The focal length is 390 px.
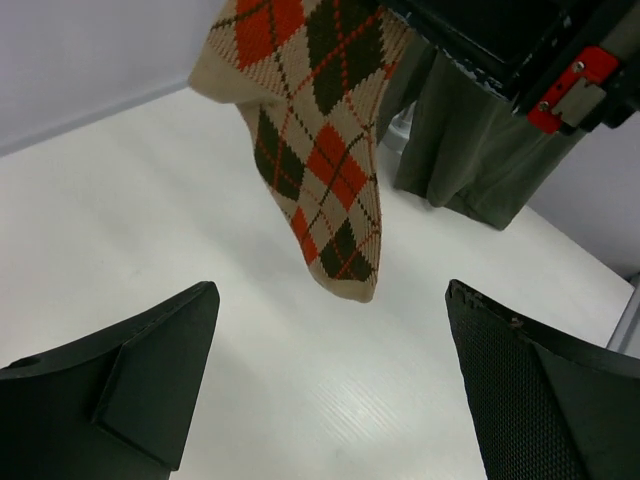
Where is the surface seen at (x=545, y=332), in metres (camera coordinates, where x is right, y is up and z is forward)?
(0.053, -0.022, 0.094)

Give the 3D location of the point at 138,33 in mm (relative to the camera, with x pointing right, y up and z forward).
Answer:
(-263, 292, 544)

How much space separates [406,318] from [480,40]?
402 millimetres

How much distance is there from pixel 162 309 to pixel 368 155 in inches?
3.97

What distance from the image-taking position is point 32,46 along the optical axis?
0.46 metres

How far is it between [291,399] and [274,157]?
27.9cm

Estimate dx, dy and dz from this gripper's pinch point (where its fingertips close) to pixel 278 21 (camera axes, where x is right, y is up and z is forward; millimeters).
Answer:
(-20, 109, 9)

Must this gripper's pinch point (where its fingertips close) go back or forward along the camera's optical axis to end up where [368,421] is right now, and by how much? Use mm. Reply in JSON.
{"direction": "forward", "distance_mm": 252}

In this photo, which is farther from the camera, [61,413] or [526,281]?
[526,281]

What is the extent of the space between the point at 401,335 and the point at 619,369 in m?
0.41

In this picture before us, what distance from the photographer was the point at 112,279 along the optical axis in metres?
0.43

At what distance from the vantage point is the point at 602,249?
0.62 m

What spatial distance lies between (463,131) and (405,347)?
0.896ft

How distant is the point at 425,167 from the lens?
1.826ft

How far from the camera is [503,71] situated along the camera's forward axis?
10.3cm

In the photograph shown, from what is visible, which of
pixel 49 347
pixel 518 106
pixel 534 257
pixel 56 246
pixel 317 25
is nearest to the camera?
pixel 518 106

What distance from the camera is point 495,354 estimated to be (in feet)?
0.34

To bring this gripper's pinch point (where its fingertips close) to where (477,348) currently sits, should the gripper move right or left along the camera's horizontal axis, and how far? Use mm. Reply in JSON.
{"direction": "right", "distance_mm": 45}

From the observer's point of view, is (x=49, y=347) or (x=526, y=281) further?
(x=526, y=281)

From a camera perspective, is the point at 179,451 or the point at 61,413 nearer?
the point at 61,413

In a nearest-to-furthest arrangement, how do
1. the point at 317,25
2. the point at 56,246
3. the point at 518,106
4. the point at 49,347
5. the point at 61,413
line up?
the point at 61,413 → the point at 518,106 → the point at 317,25 → the point at 49,347 → the point at 56,246

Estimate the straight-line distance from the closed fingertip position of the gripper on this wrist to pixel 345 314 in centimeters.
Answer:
32.1

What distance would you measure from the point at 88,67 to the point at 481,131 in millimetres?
521

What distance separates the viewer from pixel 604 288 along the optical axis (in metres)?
0.56

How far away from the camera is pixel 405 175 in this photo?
0.57 m

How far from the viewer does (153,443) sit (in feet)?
0.32

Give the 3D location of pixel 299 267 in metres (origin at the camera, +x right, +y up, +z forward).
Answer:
(-0.032, -0.033, 0.485)
